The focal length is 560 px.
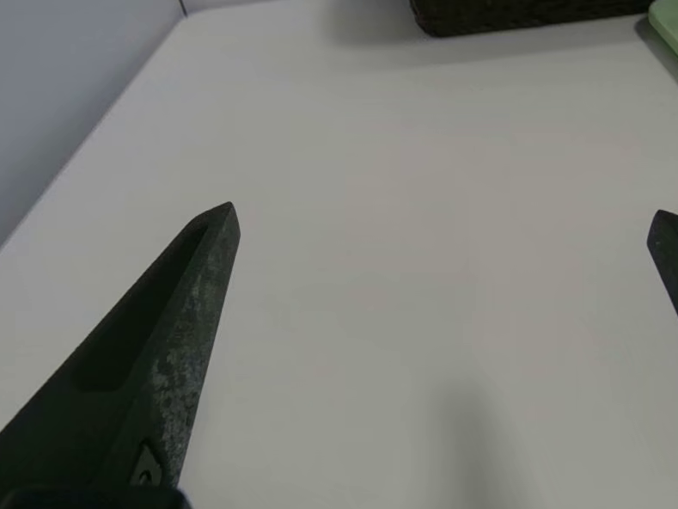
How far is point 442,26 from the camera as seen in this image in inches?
16.85

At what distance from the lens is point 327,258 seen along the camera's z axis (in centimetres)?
27.2

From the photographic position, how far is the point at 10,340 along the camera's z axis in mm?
276

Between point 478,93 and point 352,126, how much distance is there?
0.288ft

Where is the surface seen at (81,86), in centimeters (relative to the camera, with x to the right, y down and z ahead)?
(-20.6, -13.6, 46.6)

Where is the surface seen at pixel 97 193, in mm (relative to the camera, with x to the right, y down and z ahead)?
(-149, -39, 361)

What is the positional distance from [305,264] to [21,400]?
0.431 ft

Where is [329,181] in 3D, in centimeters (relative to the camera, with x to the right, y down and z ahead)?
(-0.4, -4.2, 32.1)

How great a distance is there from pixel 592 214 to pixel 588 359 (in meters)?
0.086

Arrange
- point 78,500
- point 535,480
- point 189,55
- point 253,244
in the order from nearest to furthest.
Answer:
point 78,500 → point 535,480 → point 253,244 → point 189,55

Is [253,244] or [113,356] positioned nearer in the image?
[113,356]

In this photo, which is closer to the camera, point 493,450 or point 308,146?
point 493,450

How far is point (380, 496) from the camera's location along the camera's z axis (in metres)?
0.182

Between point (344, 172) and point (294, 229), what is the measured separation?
5.2cm

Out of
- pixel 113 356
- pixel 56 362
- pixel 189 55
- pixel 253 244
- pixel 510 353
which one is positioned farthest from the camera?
pixel 189 55

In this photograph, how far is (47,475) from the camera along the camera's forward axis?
6.7cm

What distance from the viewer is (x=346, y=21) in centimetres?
50.6

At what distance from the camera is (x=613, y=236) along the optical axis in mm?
242

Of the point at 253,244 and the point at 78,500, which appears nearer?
the point at 78,500

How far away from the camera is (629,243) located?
236 millimetres

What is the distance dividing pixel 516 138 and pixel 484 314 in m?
0.135

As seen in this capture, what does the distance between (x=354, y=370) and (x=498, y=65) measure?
268 mm

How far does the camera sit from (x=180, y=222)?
12.57 inches
